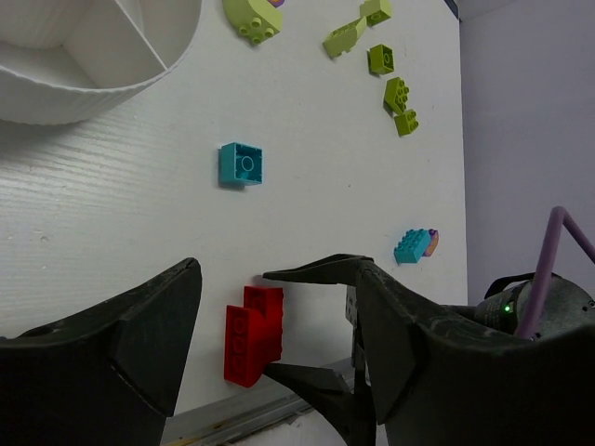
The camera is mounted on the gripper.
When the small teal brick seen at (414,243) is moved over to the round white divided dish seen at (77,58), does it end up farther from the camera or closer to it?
closer
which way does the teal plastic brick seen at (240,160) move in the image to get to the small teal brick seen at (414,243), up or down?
down
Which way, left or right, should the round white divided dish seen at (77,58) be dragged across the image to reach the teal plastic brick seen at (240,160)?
right
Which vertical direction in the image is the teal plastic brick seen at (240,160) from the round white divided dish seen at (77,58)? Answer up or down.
down
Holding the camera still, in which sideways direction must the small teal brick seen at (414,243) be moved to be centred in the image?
left
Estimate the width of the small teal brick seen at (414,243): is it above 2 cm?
yep
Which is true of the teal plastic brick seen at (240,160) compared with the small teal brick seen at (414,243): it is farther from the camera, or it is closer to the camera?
closer
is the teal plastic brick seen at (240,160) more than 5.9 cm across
nope
